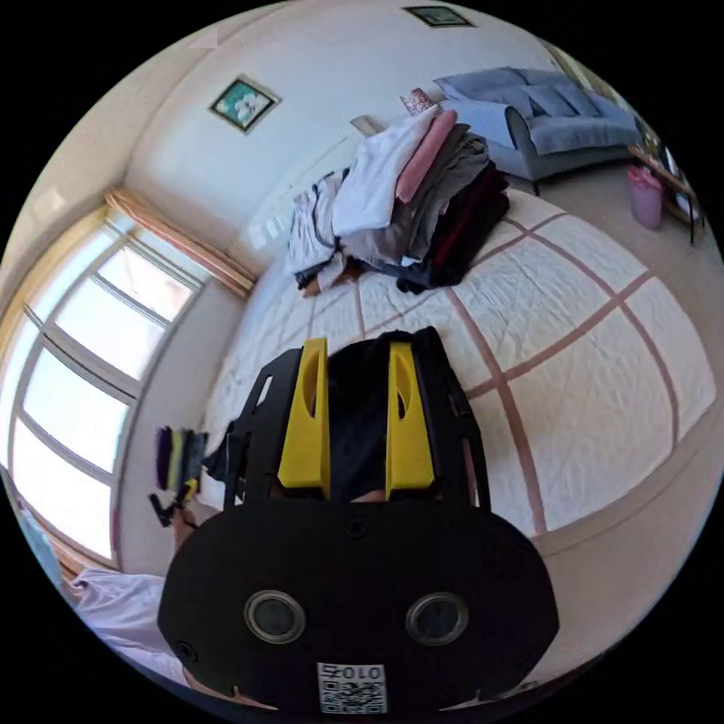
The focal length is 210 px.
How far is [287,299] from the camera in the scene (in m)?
0.88

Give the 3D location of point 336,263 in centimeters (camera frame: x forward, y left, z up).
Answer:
(48.9, 6.9, 26.6)

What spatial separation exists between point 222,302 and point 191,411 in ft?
3.48

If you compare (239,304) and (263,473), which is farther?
(239,304)

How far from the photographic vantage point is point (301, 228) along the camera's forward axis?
47.9cm

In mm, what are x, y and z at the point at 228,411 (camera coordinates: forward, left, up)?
(798, 586, -179)

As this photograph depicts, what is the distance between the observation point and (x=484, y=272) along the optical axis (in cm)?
26.1

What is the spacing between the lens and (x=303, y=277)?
0.61 metres

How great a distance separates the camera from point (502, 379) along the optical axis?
0.19 meters

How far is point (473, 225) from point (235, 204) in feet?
7.23

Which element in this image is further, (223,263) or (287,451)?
(223,263)

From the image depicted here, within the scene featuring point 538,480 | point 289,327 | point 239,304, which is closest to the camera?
point 538,480

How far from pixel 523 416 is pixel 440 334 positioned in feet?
0.50

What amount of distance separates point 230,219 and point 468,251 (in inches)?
89.87

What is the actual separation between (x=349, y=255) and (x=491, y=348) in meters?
0.39

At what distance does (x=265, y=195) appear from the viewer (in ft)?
4.59

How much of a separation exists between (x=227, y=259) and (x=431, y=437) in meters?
2.43

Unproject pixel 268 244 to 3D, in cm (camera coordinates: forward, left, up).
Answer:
(177.8, 95.4, 125.0)

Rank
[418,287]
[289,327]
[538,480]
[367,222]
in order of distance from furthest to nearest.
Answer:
[289,327]
[418,287]
[367,222]
[538,480]

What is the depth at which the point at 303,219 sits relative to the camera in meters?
0.48

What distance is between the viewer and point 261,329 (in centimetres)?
96.2

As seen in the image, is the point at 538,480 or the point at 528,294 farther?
the point at 528,294

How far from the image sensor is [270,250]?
1.83 meters
